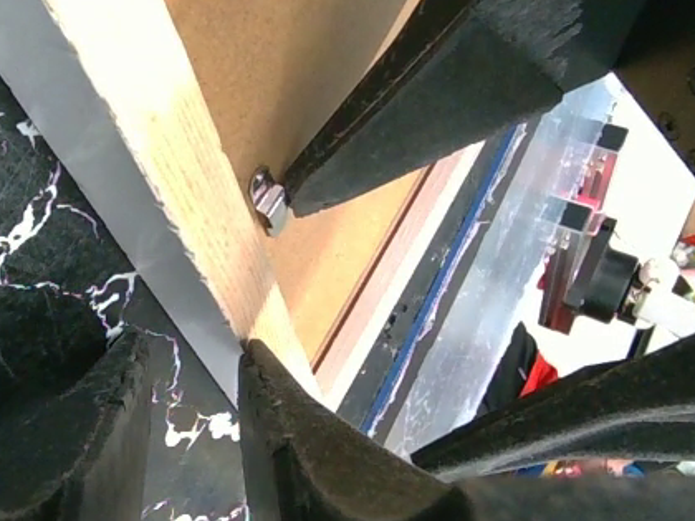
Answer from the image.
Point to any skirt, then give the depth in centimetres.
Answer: This photo doesn't show any skirt.
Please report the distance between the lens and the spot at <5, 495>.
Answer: About 6.4 cm.
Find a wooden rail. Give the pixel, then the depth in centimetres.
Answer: <174, 174>, 10.0 cm
